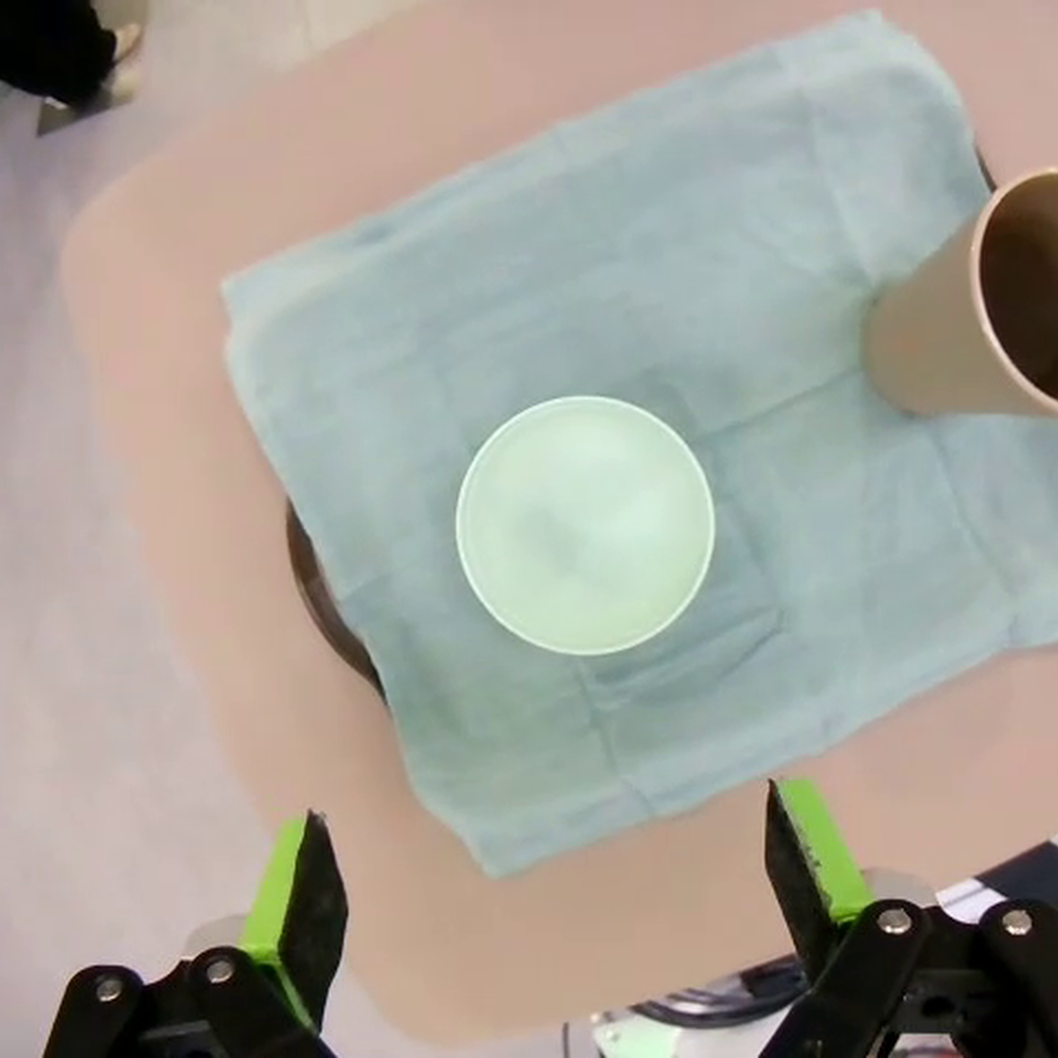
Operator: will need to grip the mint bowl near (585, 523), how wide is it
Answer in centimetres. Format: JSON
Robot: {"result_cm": 12}
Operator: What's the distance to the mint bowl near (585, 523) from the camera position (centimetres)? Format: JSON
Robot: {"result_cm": 39}
